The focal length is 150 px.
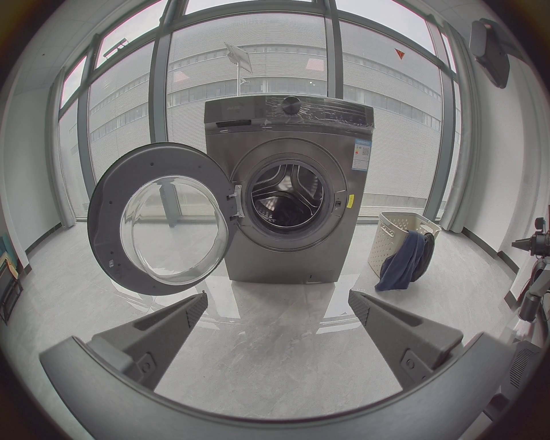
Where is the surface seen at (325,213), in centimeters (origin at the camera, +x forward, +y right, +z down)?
(57.2, 20.1, -2.2)

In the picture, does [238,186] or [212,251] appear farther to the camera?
[238,186]

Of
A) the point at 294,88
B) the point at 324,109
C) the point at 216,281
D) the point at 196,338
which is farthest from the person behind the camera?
the point at 294,88

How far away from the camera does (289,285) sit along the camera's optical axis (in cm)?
76.2

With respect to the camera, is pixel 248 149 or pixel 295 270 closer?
pixel 248 149

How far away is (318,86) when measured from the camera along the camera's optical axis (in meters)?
0.92

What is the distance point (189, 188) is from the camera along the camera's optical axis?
14.08 inches

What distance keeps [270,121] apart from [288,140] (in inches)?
3.32

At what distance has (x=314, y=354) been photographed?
0.44 meters

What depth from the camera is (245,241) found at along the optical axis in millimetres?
639

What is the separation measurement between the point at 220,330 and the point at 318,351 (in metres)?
0.41

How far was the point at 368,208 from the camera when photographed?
56.21 inches

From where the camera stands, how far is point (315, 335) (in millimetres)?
512

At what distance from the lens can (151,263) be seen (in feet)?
1.06

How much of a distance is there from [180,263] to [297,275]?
53.8 centimetres

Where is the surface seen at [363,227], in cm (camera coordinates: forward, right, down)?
(133.2, 86.8, 8.5)

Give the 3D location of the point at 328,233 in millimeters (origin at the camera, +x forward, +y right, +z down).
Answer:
(611, 227, 62)

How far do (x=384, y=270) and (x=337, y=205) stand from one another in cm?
50.4

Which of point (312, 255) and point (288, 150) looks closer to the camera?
point (288, 150)

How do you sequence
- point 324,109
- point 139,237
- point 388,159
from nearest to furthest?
point 139,237 < point 324,109 < point 388,159

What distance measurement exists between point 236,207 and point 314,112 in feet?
1.37

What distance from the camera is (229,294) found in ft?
2.30

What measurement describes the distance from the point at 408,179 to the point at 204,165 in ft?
6.24
